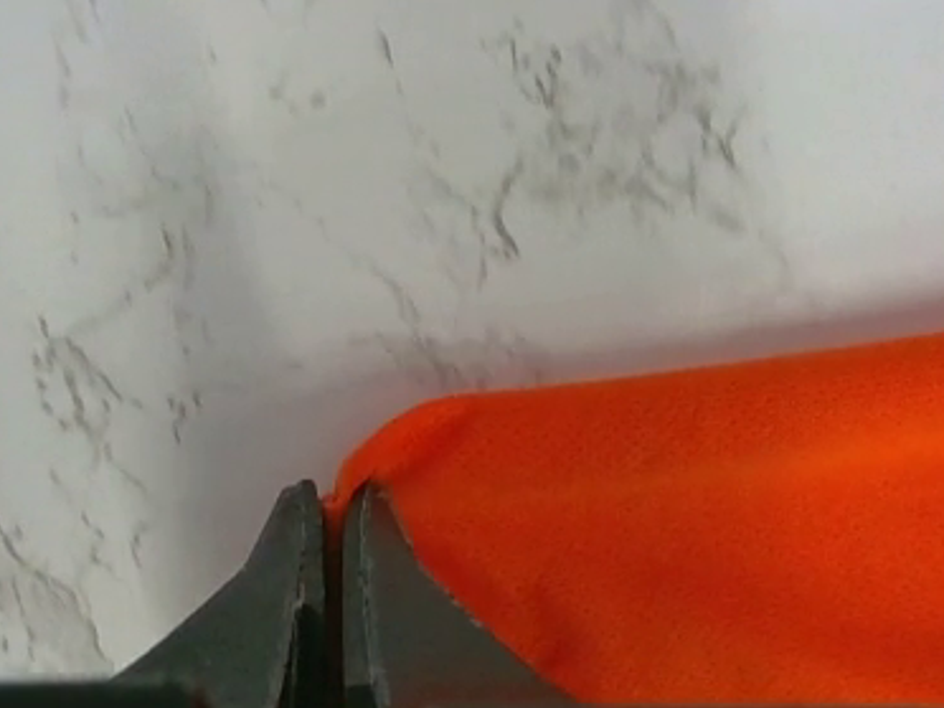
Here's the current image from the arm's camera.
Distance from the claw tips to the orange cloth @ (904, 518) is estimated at 3.5in.
